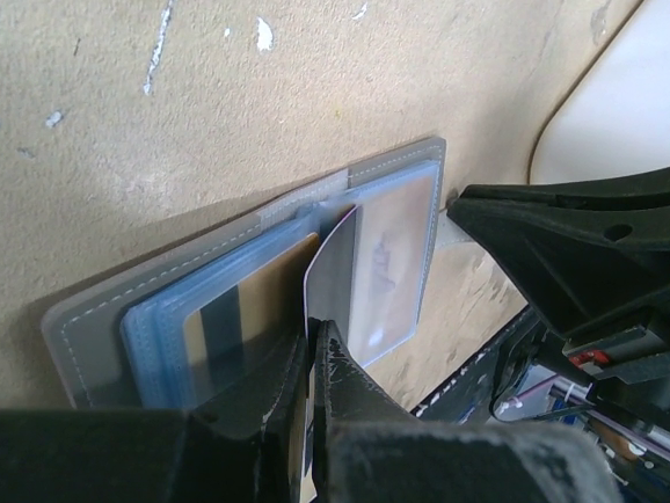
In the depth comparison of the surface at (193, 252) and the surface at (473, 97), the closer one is the surface at (193, 252).
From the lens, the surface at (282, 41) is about 0.118 meters away.
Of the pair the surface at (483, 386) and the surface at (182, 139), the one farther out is the surface at (483, 386).
